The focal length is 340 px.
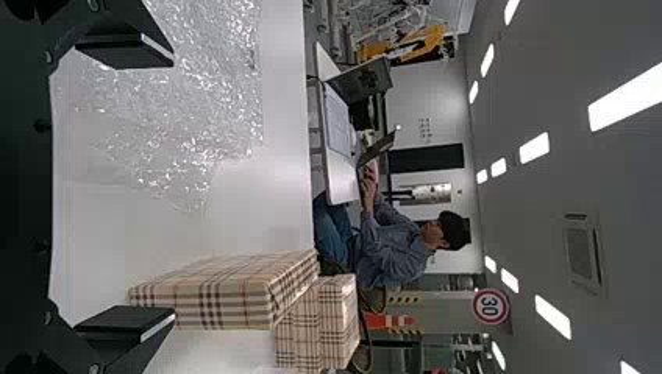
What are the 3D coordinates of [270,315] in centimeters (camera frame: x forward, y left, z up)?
(20.8, 4.0, -8.0)

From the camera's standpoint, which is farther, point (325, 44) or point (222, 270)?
point (325, 44)

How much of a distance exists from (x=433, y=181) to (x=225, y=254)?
7503 millimetres

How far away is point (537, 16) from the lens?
167.14 inches

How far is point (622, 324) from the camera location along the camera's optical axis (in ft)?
9.803

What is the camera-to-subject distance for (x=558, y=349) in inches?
168.29

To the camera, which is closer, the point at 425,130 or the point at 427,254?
the point at 427,254

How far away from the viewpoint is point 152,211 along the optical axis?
258 millimetres

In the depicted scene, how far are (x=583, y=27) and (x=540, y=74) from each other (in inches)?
38.62

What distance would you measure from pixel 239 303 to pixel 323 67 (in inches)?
46.00

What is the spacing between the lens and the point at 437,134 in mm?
7515

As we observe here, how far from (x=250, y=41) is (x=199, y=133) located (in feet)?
0.436

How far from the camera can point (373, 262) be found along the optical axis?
6.073 ft

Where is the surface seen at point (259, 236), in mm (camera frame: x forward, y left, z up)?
(430, 96, -64)

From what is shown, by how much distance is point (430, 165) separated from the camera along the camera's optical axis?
24.708ft

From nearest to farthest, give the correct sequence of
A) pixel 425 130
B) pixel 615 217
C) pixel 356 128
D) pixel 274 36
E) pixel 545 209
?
pixel 274 36 < pixel 356 128 < pixel 615 217 < pixel 545 209 < pixel 425 130

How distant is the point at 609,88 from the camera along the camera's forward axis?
2953 mm

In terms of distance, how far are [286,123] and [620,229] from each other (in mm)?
3496

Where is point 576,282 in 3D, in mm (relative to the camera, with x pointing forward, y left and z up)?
(3687, -2647, -1070)

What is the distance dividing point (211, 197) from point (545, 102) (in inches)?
191.12

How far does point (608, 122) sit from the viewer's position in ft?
9.662

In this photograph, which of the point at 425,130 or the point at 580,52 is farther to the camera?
the point at 425,130

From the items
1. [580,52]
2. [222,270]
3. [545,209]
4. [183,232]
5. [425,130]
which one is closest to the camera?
[222,270]
